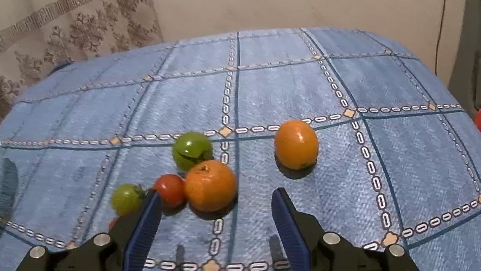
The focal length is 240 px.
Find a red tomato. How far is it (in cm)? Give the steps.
Position in the image: (169, 185)
Edge pixels: (161, 176), (182, 203)
Size in pixels = sqrt((182 - 161)^2 + (203 - 176)^2) = 34 px
Real size: about 2.6 cm
Distance = focal length * real size / size in pixels = 240 * 2.6 / 34 = 18.4 cm
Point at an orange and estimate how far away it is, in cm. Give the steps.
Position in the image: (211, 185)
Edge pixels: (184, 186), (236, 186)
Size in pixels = 236 - 184 = 52 px
Real size: about 3.7 cm
Distance = focal length * real size / size in pixels = 240 * 3.7 / 52 = 17.1 cm
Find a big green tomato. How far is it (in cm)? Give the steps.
Position in the image: (192, 148)
Edge pixels: (173, 157), (210, 140)
Size in pixels = sqrt((210 - 173)^2 + (157 - 140)^2) = 41 px
Real size: about 3.3 cm
Distance = focal length * real size / size in pixels = 240 * 3.3 / 41 = 19.3 cm
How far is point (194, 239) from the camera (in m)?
0.156
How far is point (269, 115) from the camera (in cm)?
23.3
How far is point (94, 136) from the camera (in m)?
0.260
